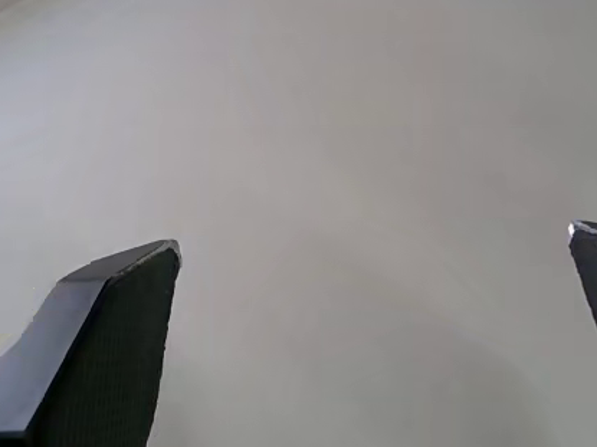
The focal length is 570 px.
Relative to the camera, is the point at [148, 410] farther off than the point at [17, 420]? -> Yes.
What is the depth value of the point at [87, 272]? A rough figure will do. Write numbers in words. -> Eight centimetres.
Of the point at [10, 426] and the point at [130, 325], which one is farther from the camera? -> The point at [130, 325].
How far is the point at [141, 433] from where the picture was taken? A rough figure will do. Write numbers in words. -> Eight centimetres.
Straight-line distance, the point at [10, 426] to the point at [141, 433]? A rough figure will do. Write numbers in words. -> Three centimetres.
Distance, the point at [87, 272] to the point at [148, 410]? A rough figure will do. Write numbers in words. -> Two centimetres.
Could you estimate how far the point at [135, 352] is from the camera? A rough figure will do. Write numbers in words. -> Eight centimetres.
